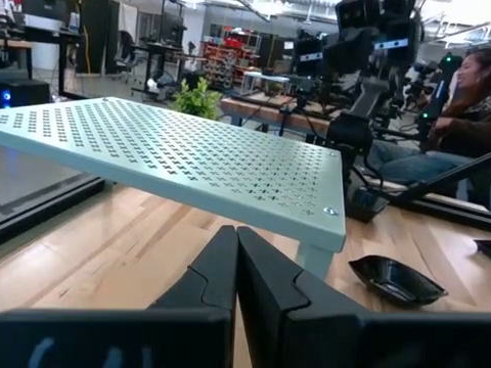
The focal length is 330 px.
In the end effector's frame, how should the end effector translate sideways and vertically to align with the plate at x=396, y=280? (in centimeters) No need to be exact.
22 to the right; 19 down
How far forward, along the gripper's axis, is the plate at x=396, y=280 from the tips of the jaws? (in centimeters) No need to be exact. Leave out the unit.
25
